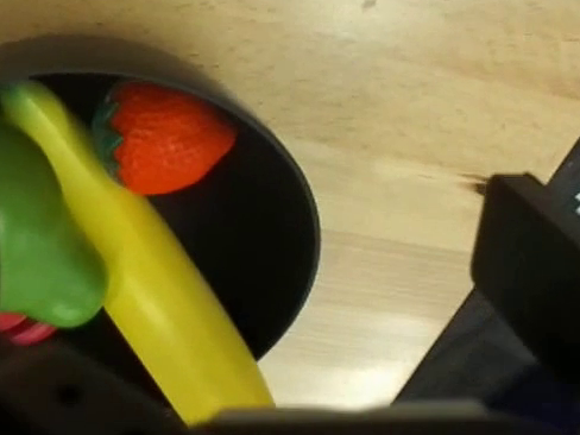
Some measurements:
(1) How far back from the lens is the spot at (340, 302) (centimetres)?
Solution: 44.4 centimetres.
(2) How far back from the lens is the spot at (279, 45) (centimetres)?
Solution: 34.0 centimetres.
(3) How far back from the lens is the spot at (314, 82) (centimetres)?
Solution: 35.5 centimetres.
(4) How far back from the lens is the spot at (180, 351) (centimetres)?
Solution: 31.7 centimetres.
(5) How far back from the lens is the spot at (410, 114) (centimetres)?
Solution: 37.7 centimetres.
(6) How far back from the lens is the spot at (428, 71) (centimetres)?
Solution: 36.6 centimetres.
